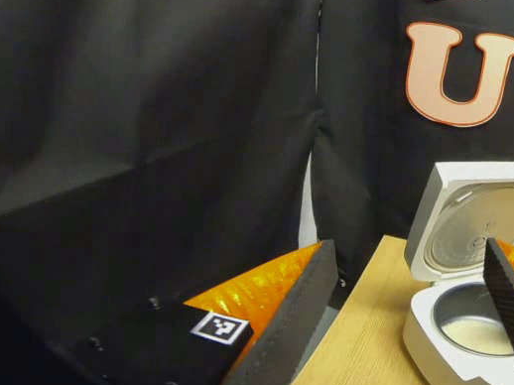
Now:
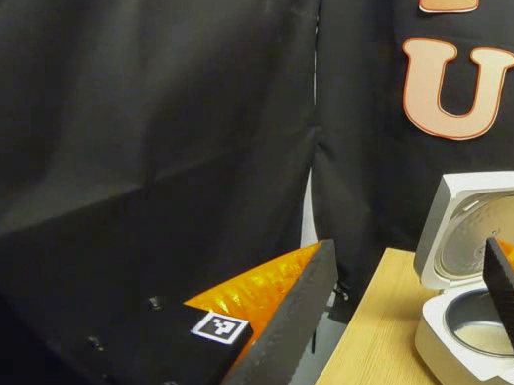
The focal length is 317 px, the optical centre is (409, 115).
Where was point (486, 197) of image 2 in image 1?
[480, 188]
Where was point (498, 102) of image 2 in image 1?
[502, 90]
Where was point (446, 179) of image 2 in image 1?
[438, 167]
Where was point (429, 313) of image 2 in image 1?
[417, 306]
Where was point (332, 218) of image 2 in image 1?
[332, 203]
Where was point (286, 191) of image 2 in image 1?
[285, 174]
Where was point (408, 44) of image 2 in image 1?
[412, 28]
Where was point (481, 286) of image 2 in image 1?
[475, 281]
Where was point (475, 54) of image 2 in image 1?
[480, 40]
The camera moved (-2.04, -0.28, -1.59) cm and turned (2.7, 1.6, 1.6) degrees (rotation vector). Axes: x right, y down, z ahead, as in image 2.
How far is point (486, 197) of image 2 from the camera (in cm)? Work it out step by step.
In image 1: (480, 188)
Lens distortion: too large to triangulate
Estimated depth ~ 41.4 cm
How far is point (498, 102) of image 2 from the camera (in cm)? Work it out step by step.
In image 1: (502, 90)
Lens distortion: small
Without the rotation = (502, 90) rotated by (-2.7, -1.6, -1.6) degrees = (492, 103)
Parallax in x = 492 - 498 = -6 px, too small to triangulate
Estimated depth ~ 87.9 cm
